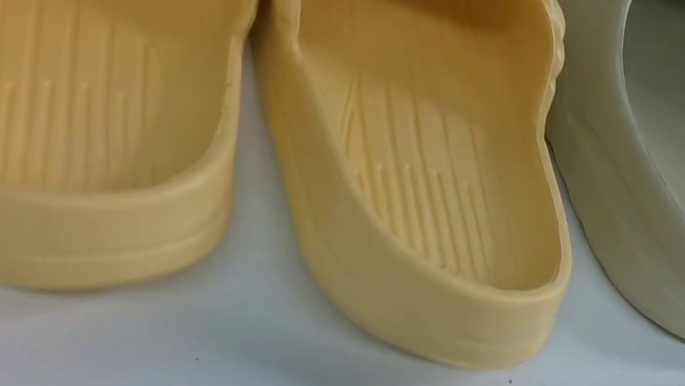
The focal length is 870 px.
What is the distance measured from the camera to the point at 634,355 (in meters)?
0.289

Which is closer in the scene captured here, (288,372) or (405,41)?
(288,372)

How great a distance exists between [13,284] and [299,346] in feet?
0.247

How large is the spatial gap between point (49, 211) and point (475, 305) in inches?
4.16

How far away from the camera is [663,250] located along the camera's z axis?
0.900 ft

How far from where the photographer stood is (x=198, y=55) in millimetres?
278

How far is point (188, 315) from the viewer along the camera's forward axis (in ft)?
0.803

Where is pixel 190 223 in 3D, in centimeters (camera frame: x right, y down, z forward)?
(-3.9, 0.8, 23.1)

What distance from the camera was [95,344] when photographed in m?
0.230

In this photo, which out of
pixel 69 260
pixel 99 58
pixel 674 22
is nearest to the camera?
pixel 69 260

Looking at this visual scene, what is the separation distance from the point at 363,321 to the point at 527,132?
3.53 inches

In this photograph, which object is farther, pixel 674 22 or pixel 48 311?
pixel 674 22

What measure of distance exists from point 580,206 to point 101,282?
0.165 m

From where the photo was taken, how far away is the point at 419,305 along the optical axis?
230 millimetres

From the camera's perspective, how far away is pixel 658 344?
0.296 metres

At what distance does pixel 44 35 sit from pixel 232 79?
0.059 m

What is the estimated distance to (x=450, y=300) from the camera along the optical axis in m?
0.226

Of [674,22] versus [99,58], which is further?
[674,22]

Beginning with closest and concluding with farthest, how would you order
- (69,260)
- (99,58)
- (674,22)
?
(69,260) < (99,58) < (674,22)

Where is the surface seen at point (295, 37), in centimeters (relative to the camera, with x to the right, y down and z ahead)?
(-1.4, -4.7, 27.1)

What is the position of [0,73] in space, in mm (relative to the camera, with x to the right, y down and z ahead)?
(-94, -33, 258)

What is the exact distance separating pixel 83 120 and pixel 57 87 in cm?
1.4

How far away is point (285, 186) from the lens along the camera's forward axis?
0.888 feet
